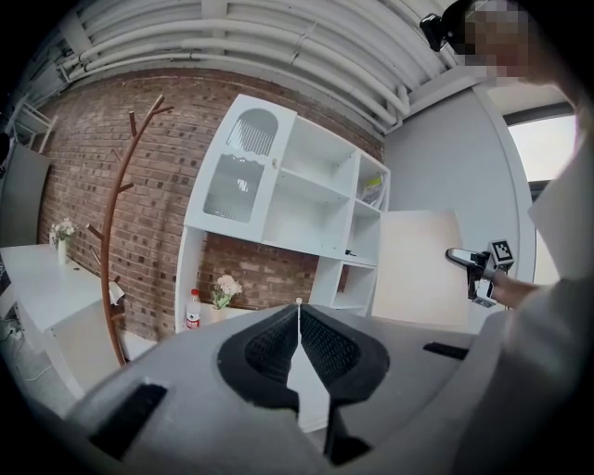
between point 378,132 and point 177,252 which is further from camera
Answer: Point 378,132.
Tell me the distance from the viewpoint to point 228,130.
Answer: 46.7 cm.
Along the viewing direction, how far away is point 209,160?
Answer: 45.1 cm.
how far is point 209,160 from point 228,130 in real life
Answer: 16.0 cm.
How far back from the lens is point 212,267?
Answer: 75.0 cm.
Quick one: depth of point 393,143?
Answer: 113.3 cm.
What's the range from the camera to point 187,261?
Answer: 49.4 cm.
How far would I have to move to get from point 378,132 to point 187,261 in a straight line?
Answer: 199.0 cm.
